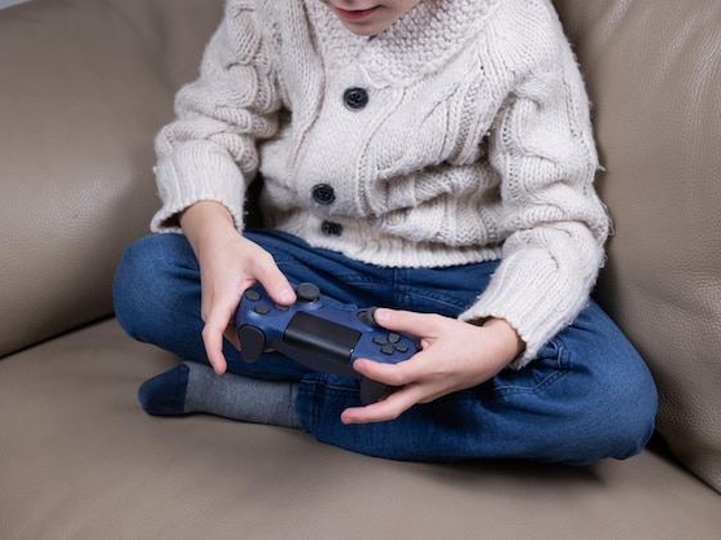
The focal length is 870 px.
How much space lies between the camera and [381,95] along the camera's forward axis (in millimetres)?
751

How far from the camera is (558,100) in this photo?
74cm

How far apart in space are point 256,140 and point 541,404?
1.26 ft

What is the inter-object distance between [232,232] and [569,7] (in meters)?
0.40

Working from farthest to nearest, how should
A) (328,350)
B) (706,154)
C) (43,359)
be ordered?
(43,359) → (706,154) → (328,350)

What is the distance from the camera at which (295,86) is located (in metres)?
0.79

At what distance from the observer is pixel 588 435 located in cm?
66

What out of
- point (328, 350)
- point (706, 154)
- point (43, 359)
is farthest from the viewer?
point (43, 359)

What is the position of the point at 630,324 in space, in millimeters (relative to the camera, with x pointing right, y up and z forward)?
(233, -47, 749)

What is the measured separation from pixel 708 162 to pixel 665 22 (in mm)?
145

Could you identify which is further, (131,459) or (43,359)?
(43,359)

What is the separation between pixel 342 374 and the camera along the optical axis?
1.94 ft

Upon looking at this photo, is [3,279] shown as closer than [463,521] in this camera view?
No

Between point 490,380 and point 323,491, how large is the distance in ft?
0.51

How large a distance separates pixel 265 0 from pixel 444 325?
1.18 feet

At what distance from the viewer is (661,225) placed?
715mm

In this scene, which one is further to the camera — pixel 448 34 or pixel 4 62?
pixel 4 62

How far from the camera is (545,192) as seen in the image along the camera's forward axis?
2.38 ft

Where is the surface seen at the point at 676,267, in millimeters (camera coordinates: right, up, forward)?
(255, 2, 703)

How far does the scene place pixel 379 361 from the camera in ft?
1.89

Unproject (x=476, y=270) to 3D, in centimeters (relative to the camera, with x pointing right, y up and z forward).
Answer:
(11, 0, 79)

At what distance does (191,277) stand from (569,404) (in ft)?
1.09

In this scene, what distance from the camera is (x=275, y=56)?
797mm
